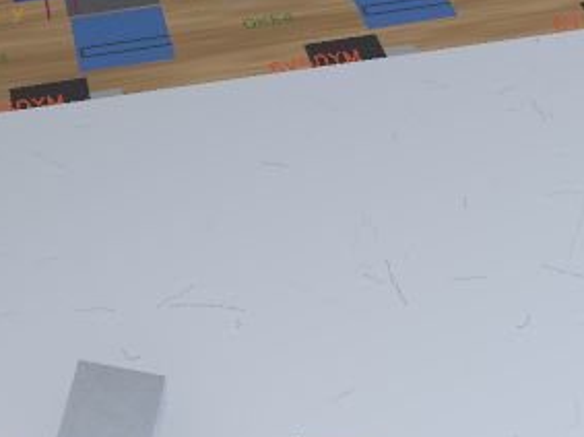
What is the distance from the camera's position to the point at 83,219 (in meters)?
0.258

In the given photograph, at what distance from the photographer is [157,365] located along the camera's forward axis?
0.739 ft

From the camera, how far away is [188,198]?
0.897 ft

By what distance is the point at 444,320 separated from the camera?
259mm

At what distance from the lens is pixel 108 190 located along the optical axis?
269mm

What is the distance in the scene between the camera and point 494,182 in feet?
1.002

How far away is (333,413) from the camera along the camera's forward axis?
8.96 inches

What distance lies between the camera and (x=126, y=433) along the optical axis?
0.180 metres

